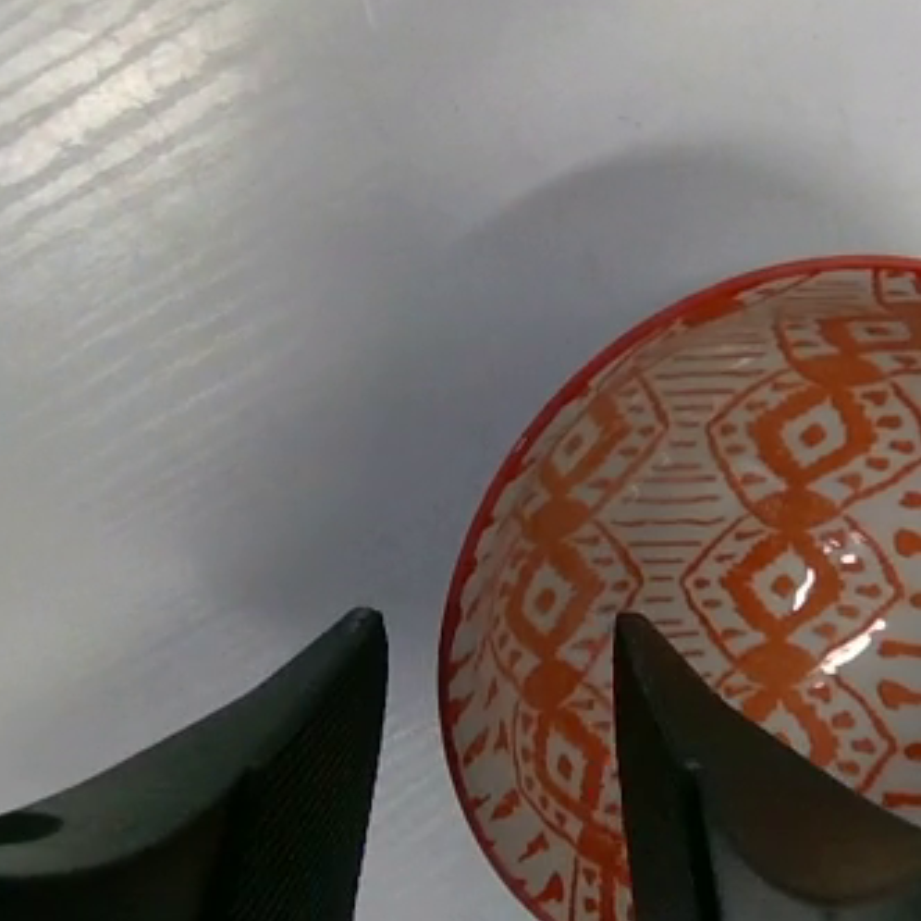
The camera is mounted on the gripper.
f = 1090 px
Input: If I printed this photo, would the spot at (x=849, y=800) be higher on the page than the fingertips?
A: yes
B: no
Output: B
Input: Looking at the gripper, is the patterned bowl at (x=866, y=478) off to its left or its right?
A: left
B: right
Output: B
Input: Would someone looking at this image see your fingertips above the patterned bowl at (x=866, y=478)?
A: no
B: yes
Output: A
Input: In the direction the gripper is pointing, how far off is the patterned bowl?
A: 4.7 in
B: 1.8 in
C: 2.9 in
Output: B
